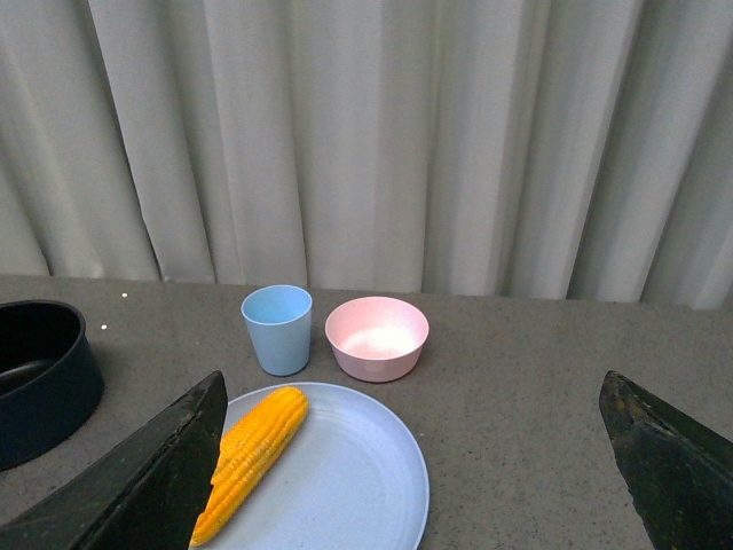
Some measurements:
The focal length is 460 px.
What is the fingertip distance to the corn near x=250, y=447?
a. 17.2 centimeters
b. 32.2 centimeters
b. 32.2 centimeters

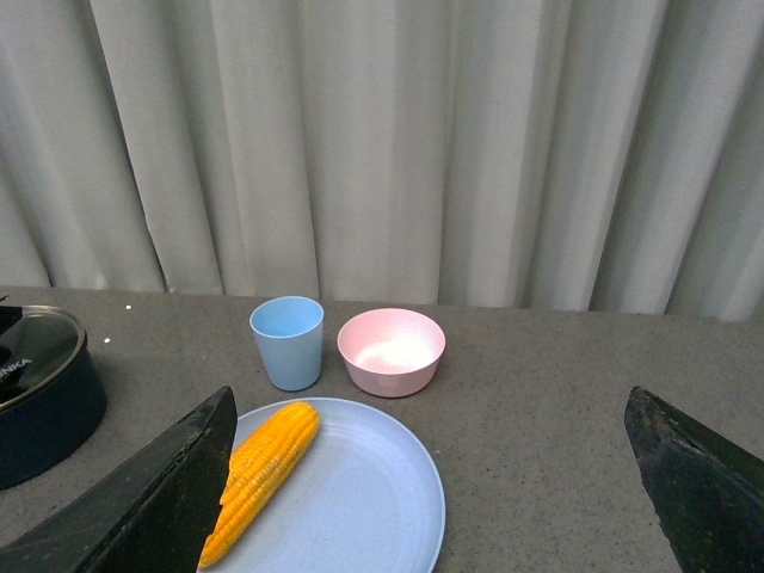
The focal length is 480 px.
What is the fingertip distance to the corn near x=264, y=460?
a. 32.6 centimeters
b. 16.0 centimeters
a. 32.6 centimeters

